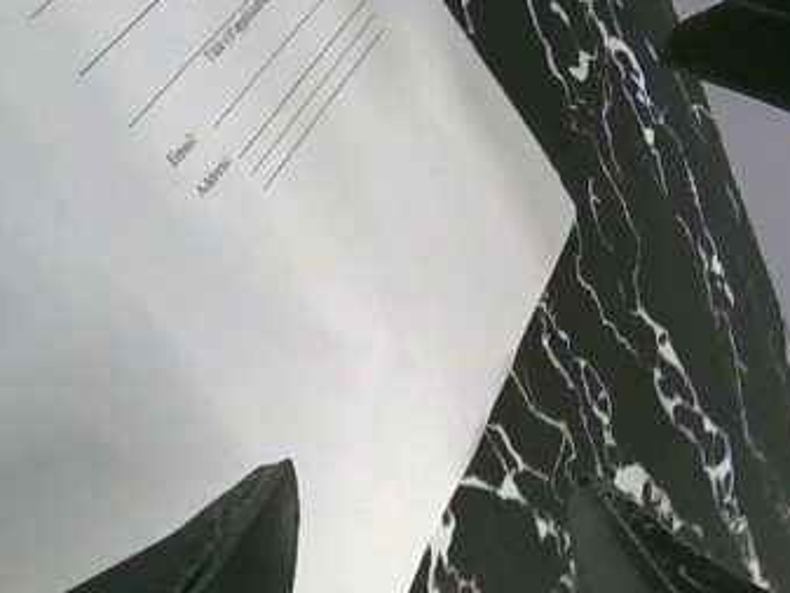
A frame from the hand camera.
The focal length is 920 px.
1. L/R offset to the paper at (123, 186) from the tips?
6.4 cm left
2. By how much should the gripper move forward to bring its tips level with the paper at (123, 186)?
6.3 cm
